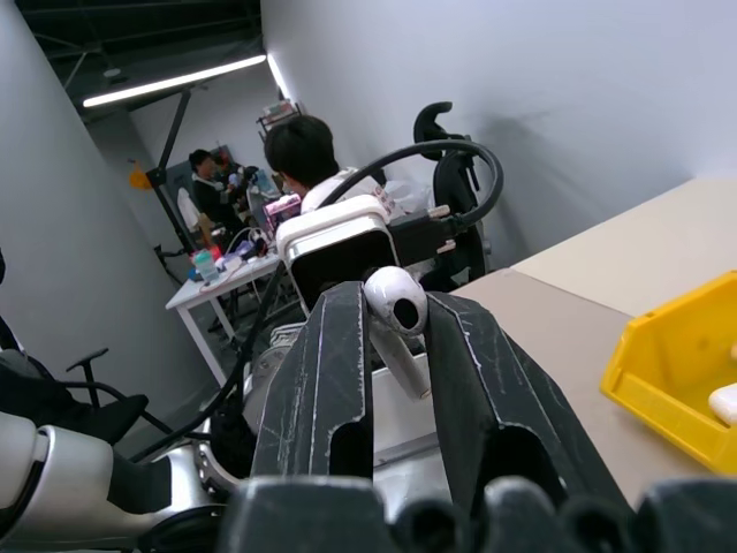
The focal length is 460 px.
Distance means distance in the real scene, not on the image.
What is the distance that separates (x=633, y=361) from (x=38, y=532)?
0.405 metres

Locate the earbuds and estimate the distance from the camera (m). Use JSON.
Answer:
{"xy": [394, 302], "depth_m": 0.093}

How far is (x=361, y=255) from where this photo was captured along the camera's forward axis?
0.600 feet

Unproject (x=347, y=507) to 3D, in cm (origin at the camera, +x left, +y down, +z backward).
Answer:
(0.2, 2.4, -4.7)

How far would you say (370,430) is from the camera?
60 mm

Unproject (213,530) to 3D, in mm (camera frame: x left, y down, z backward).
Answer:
(99, 169, -301)

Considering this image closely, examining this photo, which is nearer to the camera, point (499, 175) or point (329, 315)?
point (329, 315)

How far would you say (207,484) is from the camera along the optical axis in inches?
12.12

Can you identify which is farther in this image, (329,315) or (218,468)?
(218,468)

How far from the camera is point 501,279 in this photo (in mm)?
738

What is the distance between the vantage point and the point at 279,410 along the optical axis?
6.1 cm

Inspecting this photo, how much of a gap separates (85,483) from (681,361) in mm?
425

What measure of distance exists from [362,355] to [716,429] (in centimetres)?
30.4

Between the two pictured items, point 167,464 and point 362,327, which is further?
point 167,464

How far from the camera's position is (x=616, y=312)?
20.43 inches

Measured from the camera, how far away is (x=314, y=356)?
2.65 inches

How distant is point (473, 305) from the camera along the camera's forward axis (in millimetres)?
83
